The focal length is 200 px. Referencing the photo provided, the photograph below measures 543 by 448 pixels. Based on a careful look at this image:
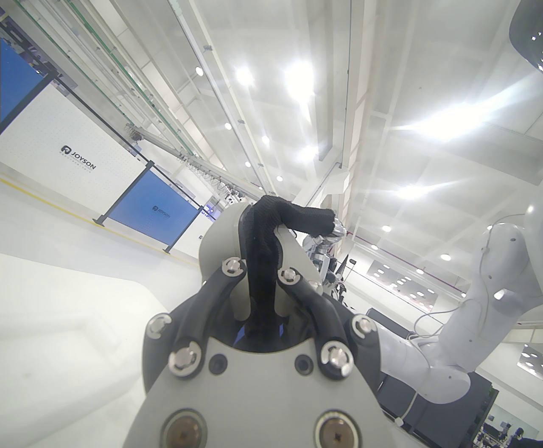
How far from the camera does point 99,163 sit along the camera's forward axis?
2.486 meters

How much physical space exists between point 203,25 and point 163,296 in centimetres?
428.8

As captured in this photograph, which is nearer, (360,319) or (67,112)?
(360,319)

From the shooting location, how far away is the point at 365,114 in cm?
316.1

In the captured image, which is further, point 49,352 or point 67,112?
point 67,112

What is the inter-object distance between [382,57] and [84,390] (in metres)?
3.845

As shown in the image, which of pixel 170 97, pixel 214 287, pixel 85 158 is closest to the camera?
pixel 214 287

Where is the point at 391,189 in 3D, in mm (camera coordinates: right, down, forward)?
(2666, -713, 4156)

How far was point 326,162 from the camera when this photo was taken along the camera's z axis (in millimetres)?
4266

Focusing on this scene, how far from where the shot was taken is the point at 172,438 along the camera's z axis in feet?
0.143

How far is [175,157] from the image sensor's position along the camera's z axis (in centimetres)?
617.4

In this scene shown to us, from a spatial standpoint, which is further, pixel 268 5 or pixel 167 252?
pixel 167 252

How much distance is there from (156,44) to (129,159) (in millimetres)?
3445

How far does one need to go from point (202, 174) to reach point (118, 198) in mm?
3532

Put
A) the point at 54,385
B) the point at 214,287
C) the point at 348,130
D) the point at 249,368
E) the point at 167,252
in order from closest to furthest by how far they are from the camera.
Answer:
the point at 249,368 → the point at 214,287 → the point at 54,385 → the point at 348,130 → the point at 167,252

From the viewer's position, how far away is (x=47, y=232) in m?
1.748

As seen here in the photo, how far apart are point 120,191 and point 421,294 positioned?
7.791m

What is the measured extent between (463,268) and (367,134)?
394.7 cm

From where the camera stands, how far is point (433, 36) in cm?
205.3

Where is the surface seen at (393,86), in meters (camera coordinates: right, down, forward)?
(1.847, -1.962, 2.754)

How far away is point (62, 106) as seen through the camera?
78.09 inches

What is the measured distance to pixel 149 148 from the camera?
5.921m

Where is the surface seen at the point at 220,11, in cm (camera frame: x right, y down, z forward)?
(-71.2, -347.7, 308.7)
